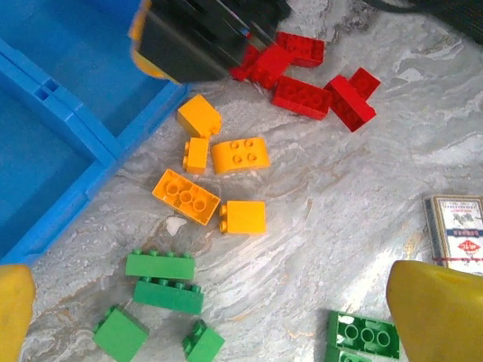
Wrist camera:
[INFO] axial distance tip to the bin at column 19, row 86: 21.5 cm.
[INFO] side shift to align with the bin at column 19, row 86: Left: 15.7 cm.
